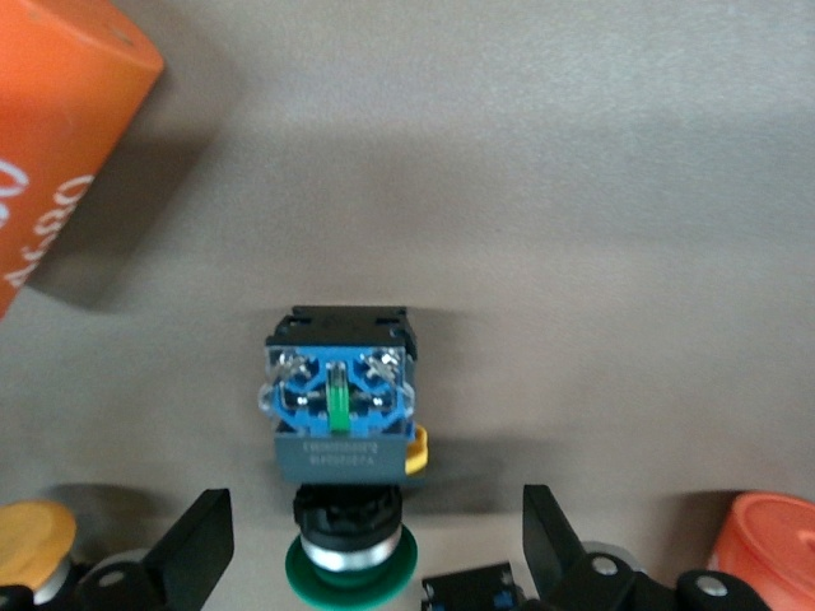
From the camera's view, does the orange cylinder located at [80, 69] add to the count of things on the gripper's left side?
yes

Scanning this photo from top to bottom, which do you reach first, the yellow button located at [38, 528] or the orange cylinder located at [80, 69]?
the orange cylinder

Stretching a string straight from the camera to each, which of the yellow button located at [38, 528] or the orange cylinder located at [80, 69] needs less string?
the orange cylinder

To centre the yellow button located at [38, 528], which direction would be productive to pan, left or right?
left

If something struck the yellow button located at [38, 528] on its left as seen in the photo, would the yellow button located at [38, 528] move toward the middle or the edge of the frame?
the middle

To get the orange cylinder located at [80, 69] sharp after focusing on the yellow button located at [38, 528], would the focus have to move closer in?
yes

